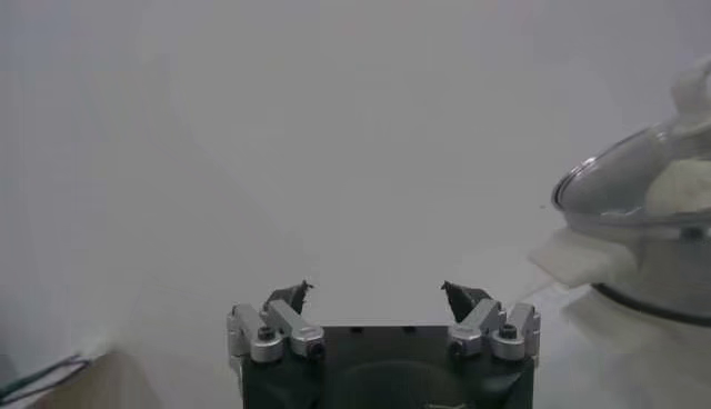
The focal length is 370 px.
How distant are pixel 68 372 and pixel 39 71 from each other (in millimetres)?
432

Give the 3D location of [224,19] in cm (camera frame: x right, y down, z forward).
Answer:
(-19.8, -27.9, 54.3)

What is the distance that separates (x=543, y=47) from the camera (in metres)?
0.593

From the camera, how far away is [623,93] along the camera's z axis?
0.606 meters

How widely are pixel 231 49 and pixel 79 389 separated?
55.7 cm

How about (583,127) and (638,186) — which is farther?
(583,127)

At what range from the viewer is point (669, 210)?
314 millimetres

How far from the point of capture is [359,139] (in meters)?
0.580

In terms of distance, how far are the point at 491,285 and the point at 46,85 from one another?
0.752 m

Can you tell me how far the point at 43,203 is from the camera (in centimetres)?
54.3

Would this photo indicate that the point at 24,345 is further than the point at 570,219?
Yes

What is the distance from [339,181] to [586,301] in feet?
1.217

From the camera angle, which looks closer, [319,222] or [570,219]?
[570,219]

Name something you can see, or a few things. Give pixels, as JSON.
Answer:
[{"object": "glass cover", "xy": [622, 183]}]

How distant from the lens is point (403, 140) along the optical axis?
0.586 m

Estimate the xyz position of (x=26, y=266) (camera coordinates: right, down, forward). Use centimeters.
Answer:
(-50.2, 9.1, 54.8)

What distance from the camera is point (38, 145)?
53.5 cm

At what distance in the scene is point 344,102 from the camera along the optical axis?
57.3 centimetres
